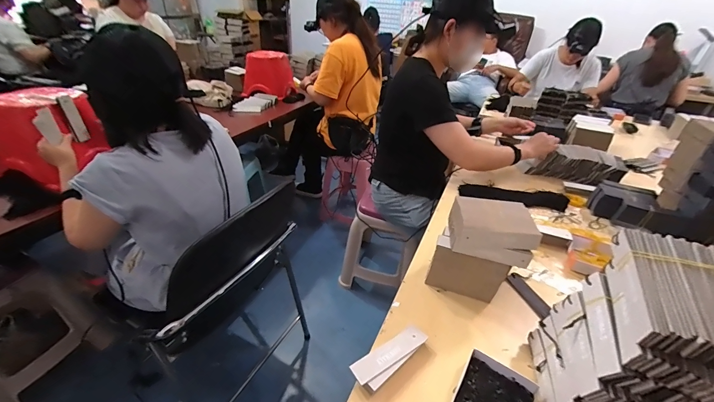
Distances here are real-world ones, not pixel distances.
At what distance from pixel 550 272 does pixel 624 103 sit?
90.36 inches

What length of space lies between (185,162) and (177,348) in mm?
482

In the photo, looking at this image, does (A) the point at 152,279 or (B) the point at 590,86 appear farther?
(B) the point at 590,86

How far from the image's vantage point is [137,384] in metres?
1.03

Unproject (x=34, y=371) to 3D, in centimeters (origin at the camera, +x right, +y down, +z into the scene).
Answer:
(-109.4, 57.7, 105.5)

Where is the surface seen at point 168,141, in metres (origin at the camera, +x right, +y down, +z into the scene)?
(-0.398, -0.125, 0.654)

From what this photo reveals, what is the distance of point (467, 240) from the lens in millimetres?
523

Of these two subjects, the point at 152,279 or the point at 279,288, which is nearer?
the point at 152,279

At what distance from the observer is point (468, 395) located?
430 mm

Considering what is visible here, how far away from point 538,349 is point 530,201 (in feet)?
1.71

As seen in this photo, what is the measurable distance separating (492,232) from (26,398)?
1557 millimetres

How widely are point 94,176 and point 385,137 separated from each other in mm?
850

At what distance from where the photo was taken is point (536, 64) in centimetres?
200.1

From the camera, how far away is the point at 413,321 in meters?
0.55

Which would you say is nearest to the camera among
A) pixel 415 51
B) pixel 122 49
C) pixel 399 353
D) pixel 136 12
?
pixel 399 353

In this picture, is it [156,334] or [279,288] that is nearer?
[156,334]

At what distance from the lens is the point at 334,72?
4.631 feet

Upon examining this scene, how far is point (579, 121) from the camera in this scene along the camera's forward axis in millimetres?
1254

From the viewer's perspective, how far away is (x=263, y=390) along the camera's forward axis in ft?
3.62

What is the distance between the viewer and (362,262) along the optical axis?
1655 millimetres

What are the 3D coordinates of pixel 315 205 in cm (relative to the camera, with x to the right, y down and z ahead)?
(-29.2, 3.4, 217.9)

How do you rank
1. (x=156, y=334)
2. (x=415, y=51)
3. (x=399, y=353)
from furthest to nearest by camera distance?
(x=415, y=51) → (x=156, y=334) → (x=399, y=353)

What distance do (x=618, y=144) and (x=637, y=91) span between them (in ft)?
3.83
